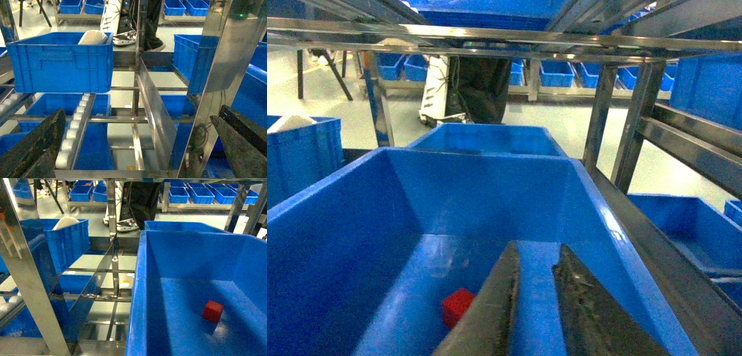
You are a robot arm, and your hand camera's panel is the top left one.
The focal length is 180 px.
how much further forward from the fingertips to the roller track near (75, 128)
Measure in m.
0.244 metres
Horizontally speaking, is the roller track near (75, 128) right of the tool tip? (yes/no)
No
